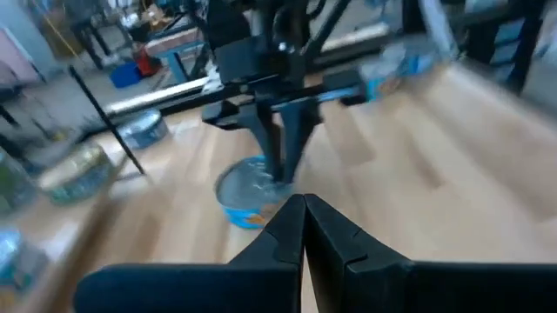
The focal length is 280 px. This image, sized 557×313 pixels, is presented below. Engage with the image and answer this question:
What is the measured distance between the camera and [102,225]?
1.217ft

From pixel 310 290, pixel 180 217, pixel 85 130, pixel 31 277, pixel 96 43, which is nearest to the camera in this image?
pixel 310 290

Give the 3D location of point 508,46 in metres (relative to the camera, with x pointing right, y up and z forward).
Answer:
(0.463, 0.230, 0.565)

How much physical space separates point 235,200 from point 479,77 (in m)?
0.388

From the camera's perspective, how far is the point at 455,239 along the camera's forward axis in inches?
8.99

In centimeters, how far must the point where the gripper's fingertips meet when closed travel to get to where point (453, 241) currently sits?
18.2

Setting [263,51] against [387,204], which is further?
[387,204]

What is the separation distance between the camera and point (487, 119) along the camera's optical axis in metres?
0.329

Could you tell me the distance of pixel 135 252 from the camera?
315 millimetres

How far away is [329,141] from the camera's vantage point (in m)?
0.382

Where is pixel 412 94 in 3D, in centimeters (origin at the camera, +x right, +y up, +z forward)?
(19.7, 9.7, 41.6)

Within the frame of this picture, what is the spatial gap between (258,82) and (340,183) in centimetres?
14.1

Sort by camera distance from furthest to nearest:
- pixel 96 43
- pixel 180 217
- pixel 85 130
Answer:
pixel 96 43, pixel 85 130, pixel 180 217

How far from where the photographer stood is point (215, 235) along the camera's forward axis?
0.998ft

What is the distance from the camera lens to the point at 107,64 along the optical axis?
14.998 feet

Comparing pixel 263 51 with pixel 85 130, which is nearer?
pixel 263 51

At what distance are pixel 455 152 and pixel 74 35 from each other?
18.284 ft

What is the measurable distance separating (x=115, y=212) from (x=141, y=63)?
4717 mm

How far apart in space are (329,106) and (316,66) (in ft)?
0.512

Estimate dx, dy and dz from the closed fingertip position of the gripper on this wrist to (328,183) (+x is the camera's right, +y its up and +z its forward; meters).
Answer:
(0.044, -0.008, 0.208)

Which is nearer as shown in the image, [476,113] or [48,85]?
[476,113]

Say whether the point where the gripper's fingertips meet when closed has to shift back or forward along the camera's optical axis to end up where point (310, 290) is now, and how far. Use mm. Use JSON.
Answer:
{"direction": "forward", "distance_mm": 118}

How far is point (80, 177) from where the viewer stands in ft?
1.115

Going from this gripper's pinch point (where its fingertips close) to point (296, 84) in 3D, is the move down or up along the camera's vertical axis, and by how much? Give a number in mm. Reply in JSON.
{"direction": "up", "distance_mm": 96}

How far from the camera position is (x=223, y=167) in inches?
15.83

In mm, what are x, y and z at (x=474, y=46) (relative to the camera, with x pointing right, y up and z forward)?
(392, 228, 562)

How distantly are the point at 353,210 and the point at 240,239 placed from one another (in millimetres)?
118
